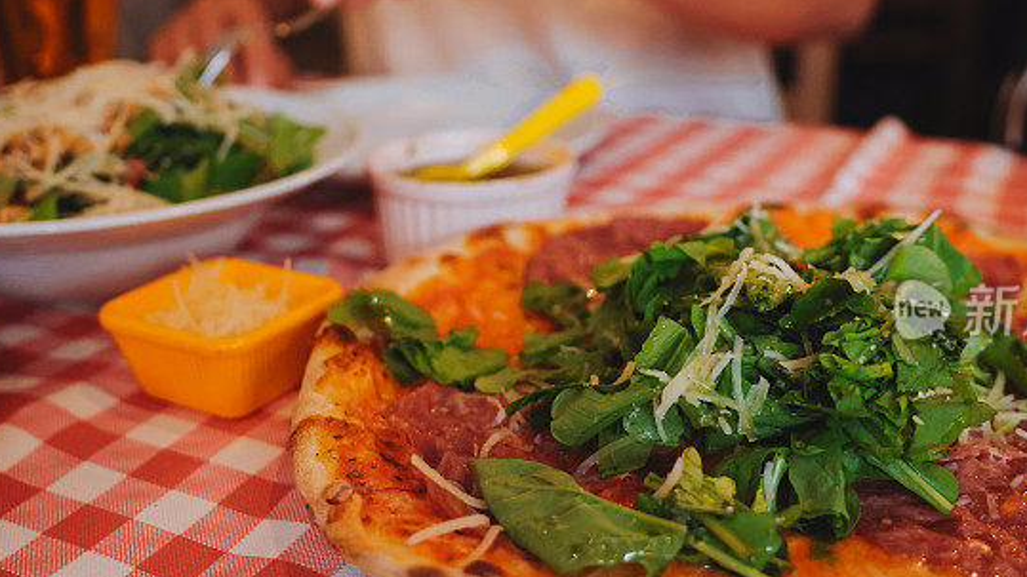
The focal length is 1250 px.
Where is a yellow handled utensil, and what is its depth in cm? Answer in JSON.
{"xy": [521, 134], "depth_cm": 57.6}
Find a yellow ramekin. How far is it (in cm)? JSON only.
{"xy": [220, 357], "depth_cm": 43.3}
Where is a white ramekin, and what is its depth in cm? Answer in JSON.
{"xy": [460, 198], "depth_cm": 53.2}
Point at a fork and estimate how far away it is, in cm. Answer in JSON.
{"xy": [273, 29], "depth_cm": 67.0}
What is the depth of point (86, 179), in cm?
51.0
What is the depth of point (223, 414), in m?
0.453
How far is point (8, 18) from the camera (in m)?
0.694
